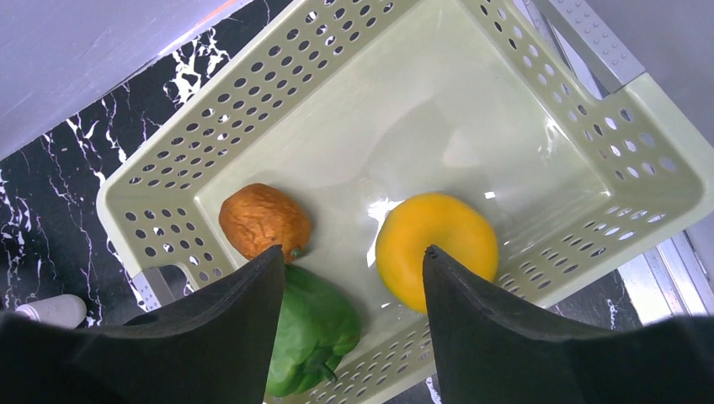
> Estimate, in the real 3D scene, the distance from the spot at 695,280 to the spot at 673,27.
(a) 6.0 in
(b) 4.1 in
(a) 6.0 in
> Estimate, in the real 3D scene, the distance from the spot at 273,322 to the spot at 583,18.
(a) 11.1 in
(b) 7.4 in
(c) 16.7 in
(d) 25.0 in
(b) 7.4 in
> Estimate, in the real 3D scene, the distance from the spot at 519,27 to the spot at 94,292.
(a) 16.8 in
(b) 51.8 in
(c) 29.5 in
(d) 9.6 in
(a) 16.8 in
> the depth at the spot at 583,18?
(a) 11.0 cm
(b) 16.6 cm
(b) 16.6 cm
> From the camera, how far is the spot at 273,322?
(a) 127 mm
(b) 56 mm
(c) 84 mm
(a) 127 mm
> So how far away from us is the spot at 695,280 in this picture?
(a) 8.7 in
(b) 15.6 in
(a) 8.7 in
